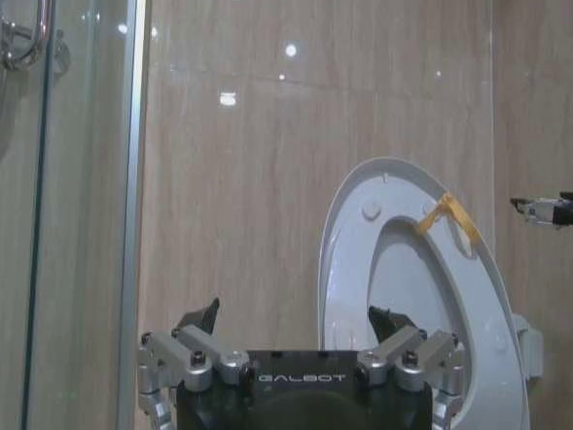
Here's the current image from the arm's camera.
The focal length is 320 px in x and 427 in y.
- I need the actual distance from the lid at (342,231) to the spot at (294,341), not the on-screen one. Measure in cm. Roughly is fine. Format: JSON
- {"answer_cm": 37}
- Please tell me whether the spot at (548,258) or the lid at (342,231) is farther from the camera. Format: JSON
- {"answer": "spot at (548,258)"}
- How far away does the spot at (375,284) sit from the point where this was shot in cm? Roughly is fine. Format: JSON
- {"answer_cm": 64}
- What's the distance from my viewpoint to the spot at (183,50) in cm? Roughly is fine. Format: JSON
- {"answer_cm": 89}
